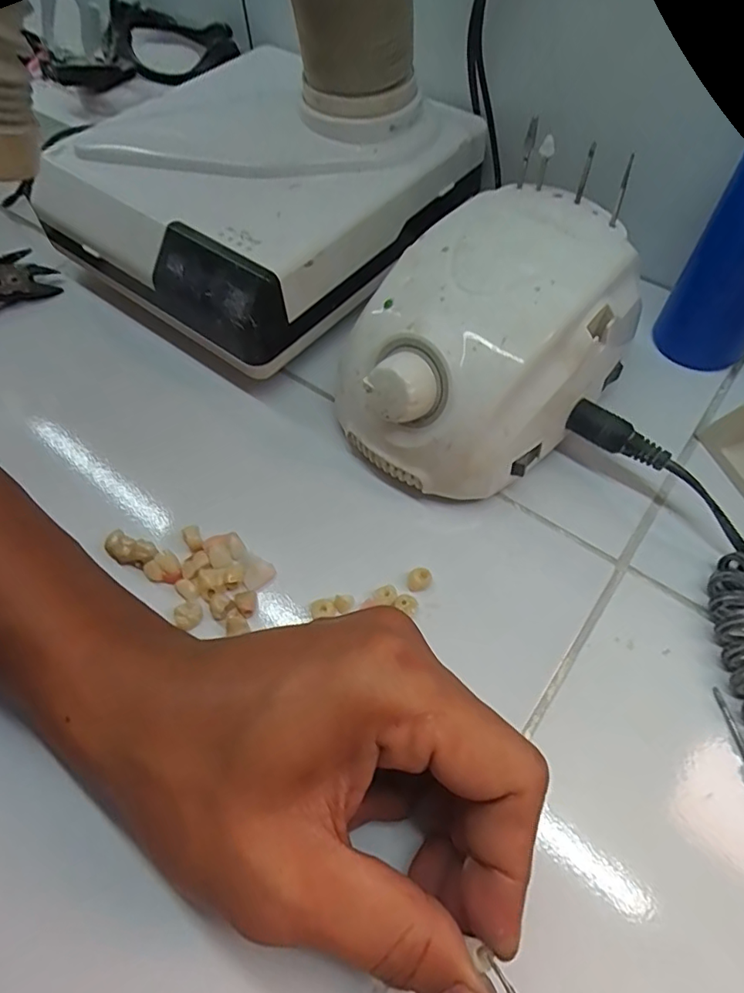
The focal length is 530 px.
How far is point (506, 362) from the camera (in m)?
0.21
